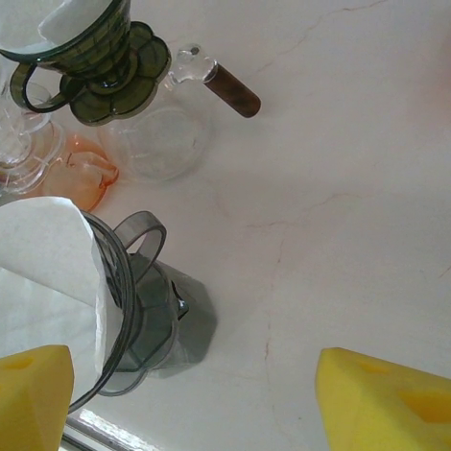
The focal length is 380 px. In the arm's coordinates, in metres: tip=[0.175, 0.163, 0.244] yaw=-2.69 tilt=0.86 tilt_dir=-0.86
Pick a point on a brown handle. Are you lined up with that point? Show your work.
Brown handle: at (224, 83)
Spot straight below the gripper: (276, 367)
Error right in the image ≈ -0.021 m
Error up in the image ≈ 0.223 m
Image right, in the arm's axes = (cos(yaw), sin(yaw)) = (cos(-2.69), sin(-2.69)) = (-0.900, -0.436)
Image up, in the arm's axes = (-sin(yaw), cos(yaw)) = (0.436, -0.900)
Move = error right × image right + error up × image up = -0.021 × (-0.900, -0.436) + 0.223 × (0.436, -0.900) = (0.116, -0.192) m
Target = tip + move = (0.175, 0.163) + (0.116, -0.192) = (0.291, -0.029) m
Distance to move = √(0.116² + (-0.192)²) = 0.224 m
Lined up (within 0.02 m)? 0.224 ≥ 0.02, so no
